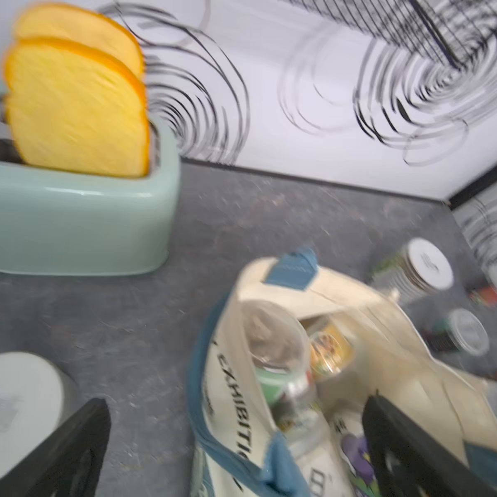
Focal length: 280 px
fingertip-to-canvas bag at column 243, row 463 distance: 11 centimetres
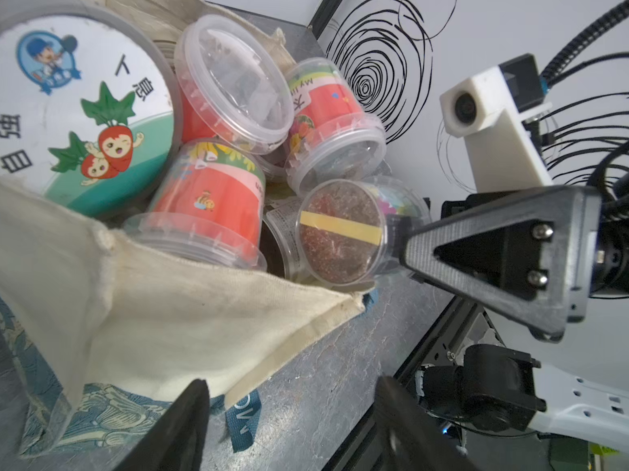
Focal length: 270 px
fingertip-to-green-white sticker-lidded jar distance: 13 centimetres
